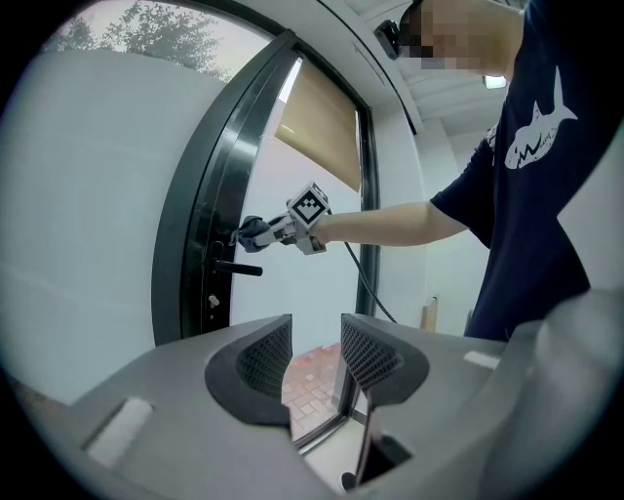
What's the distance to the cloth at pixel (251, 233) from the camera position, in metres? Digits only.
0.324
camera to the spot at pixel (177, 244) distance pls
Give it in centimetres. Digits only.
25.6
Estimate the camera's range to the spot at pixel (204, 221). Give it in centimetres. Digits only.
30.2
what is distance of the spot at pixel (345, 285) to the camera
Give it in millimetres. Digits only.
772
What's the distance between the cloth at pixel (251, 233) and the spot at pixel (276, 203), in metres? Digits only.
0.206
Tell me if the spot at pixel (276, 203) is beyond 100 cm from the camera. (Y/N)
N.
